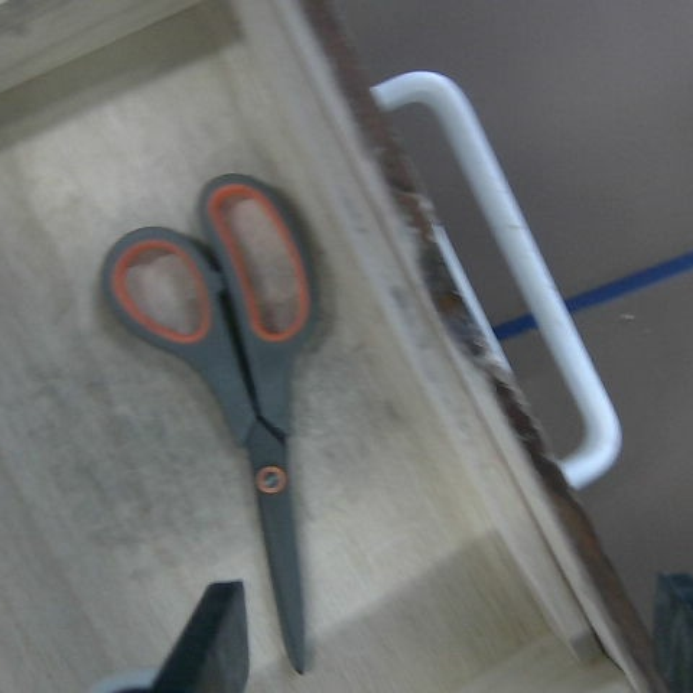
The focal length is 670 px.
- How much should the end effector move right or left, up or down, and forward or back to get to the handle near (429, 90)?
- The fingertips need to go 1 mm left, 141 mm up and 91 mm forward.
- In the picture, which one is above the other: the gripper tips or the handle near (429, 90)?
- In the picture, the handle near (429, 90) is above the gripper tips.
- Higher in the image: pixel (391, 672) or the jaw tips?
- In the image, the jaw tips appear higher than pixel (391, 672).
